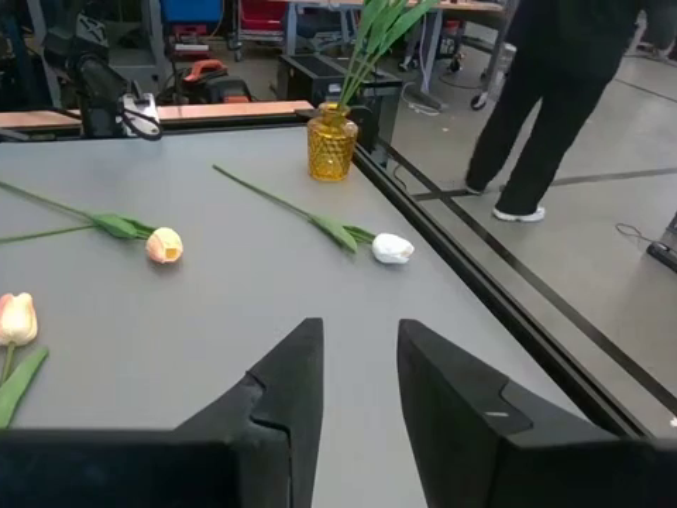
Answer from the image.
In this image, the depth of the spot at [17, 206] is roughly 0.520 m.
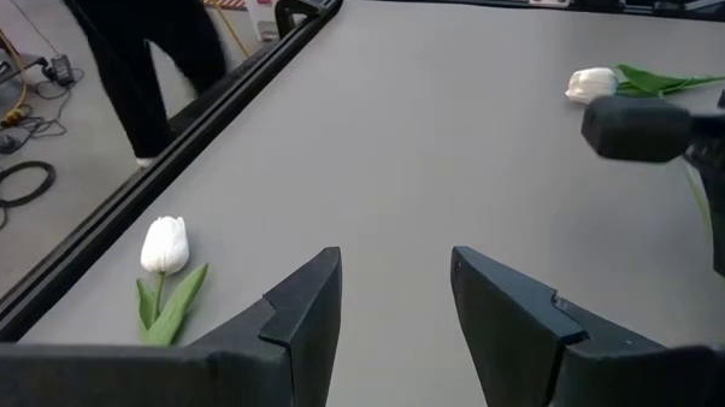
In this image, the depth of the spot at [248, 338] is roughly 0.060 m.
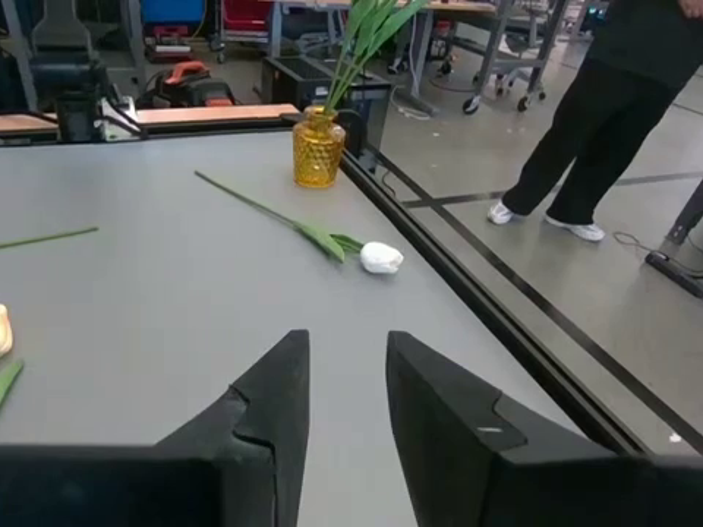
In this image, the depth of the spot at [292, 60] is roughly 2.495 m.
